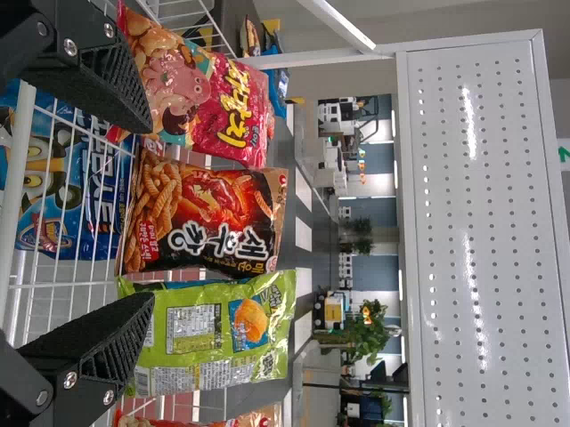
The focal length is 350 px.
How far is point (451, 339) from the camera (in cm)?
42.3
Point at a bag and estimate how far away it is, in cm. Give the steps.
Location: (218, 333)
Edge pixels: (206, 281), (211, 388)
Size in the image = sqrt((211 - 206)^2 + (388 - 281)^2) = 107 px
Actual size: about 13.7 cm
Depth = focal length * actual size / size in the image = 350 * 13.7 / 107 = 44.8 cm
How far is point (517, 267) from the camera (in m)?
0.42
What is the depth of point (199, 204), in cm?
43.9
